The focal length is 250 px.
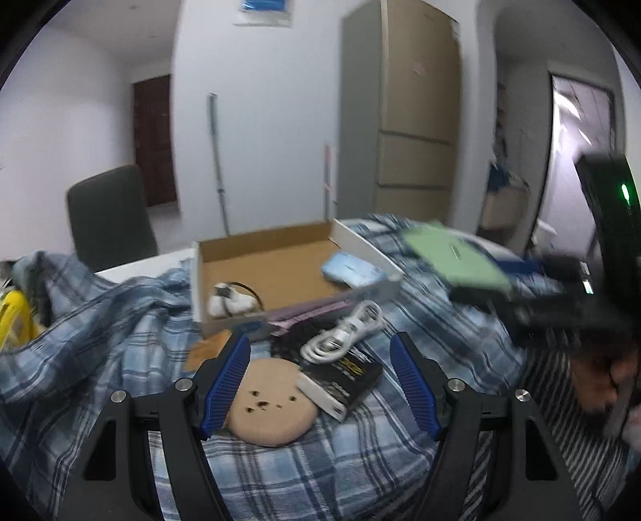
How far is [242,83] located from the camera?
3.254 ft

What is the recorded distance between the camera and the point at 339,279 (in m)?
0.318

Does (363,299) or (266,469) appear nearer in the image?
(266,469)

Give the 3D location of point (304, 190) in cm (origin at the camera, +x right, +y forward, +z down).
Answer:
(-9.6, 144.5, -48.4)

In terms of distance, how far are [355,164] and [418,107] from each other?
462 mm

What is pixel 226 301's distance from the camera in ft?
0.839

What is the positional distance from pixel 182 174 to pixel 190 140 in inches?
7.65

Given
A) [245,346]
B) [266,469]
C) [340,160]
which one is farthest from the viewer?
[340,160]

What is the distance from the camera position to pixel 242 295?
0.276 m

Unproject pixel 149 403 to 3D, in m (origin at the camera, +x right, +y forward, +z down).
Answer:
(-0.060, 0.062, 0.047)

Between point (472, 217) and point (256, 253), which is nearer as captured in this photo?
point (256, 253)

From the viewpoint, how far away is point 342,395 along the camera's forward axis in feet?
0.514

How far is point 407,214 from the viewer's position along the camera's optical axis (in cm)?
117.8

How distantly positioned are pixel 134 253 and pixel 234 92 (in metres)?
0.953

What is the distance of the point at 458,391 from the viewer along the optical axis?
6.7 centimetres

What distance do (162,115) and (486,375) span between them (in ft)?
13.849

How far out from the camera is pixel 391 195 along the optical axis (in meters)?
1.091

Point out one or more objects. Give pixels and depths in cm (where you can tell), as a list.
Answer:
- black packet (344,372): 17.8 cm
- coiled white cable (344,332)
- dark cord (254,294)
- light blue pack (353,270): 31.3 cm
